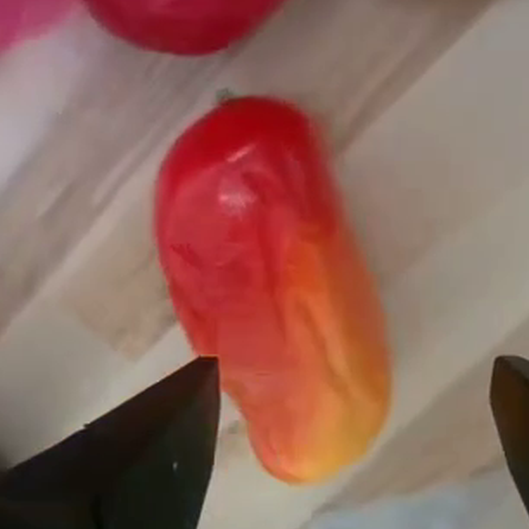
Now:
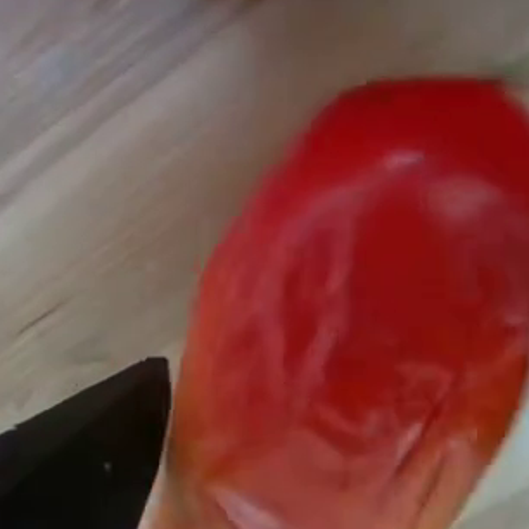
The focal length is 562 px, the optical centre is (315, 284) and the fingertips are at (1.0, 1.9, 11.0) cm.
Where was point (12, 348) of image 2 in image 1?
[125, 293]
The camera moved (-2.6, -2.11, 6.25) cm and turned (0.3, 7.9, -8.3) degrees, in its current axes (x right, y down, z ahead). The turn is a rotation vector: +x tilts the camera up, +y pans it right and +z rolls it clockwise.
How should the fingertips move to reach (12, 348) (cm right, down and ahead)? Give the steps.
Match in image 1: (125, 293)
Lens distortion: small
With the camera's turn undone = (125, 293) rotated by (-0.3, -7.9, 8.3) degrees = (35, 262)
Shift in y = 262 − 348 = -86 px
Pixels from centre = 262 − 284 = -22 px
Depth = (focal length × move down − pixels from centre × move ahead) / shift = (562 × (-2.11) − (-22) × 6.25) / (-86) = (-1185.82 − (-137.5)) / (-86) = -1048.32 / (-86) = 12.2 cm
Right of the camera = (x − centre x) × depth / focal length = (12 − 315) × 12.2 / 562 = -6.6 cm
Down from the camera = (y − centre y) × depth / focal length = (348 − 284) × 12.2 / 562 = 1.4 cm
From the fingertips = (right, down, depth) − fingertips = (-6.6, 1.4, 12.2) − (1.0, 1.9, 11.0) = (-7.6, -0.5, 1.2) cm
Between the fingers? no
